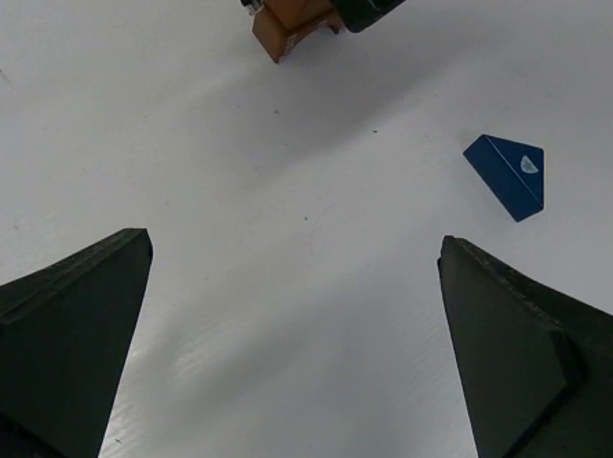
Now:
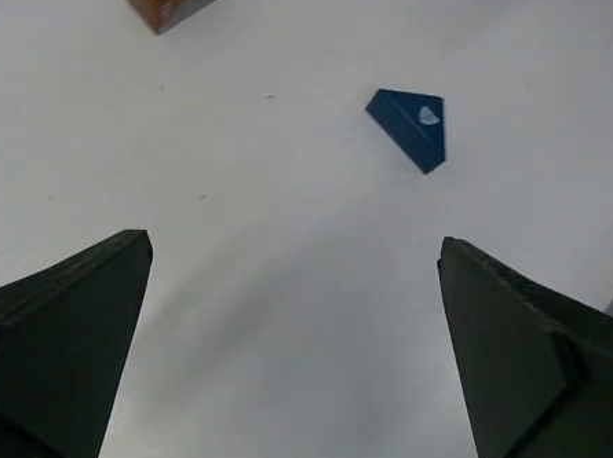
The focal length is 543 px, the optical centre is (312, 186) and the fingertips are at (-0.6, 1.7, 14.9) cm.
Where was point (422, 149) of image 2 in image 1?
[518, 196]
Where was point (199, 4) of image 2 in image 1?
[319, 40]
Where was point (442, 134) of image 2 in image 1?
[542, 183]
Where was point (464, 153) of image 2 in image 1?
[558, 205]
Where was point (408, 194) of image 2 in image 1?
[497, 239]
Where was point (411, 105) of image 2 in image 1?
[512, 153]
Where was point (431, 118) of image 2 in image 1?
[531, 168]
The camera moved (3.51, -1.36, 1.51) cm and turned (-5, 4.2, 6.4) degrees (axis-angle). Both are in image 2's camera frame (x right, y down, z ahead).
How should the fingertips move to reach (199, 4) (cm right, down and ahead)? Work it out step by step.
Same point in image 1: (319, 40)
Lens distortion: small
Without the rotation = (319, 40) rotated by (5, -4.2, -6.4) degrees = (259, -10)
Shift in x = 259 - 199 = 60 px
Pixels from centre = 259 - 312 = -53 px
Depth = (focal length * move right - pixels from centre * move ahead) / shift = (543 * 3.51 - (-53) * 1.51) / 60 = (1905.93 - (-80.03)) / 60 = 1985.96 / 60 = 33.1 cm
Right of the camera = (x - centre x) * depth / focal length = (199 - 312) * 33.1 / 543 = -6.9 cm
Down from the camera = (y - centre y) * depth / focal length = (4 - 186) * 33.1 / 543 = -11.1 cm
Offset = (right, down, depth) - fingertips = (-6.9, -11.1, 33.1) - (-0.6, 1.7, 14.9) = (-6.3, -12.8, 18.2) cm
Between the fingers? no
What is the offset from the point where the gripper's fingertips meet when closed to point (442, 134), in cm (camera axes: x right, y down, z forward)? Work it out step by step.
Same point in image 1: (542, 183)
Lens distortion: small
Without the rotation = (542, 183) rotated by (5, -4.2, -6.4) degrees = (493, 113)
Shift in x = 493 - 442 = 51 px
Pixels from centre = 493 - 312 = 181 px
Depth = (focal length * move right - pixels from centre * move ahead) / shift = (543 * 3.51 - 181 * 1.51) / 51 = (1905.93 - 273.31) / 51 = 1632.62 / 51 = 32.0 cm
Right of the camera = (x - centre x) * depth / focal length = (442 - 312) * 32.0 / 543 = 7.7 cm
Down from the camera = (y - centre y) * depth / focal length = (134 - 186) * 32.0 / 543 = -3.1 cm
Offset = (right, down, depth) - fingertips = (7.7, -3.1, 32.0) - (-0.6, 1.7, 14.9) = (8.3, -4.8, 17.1) cm
Between the fingers? no
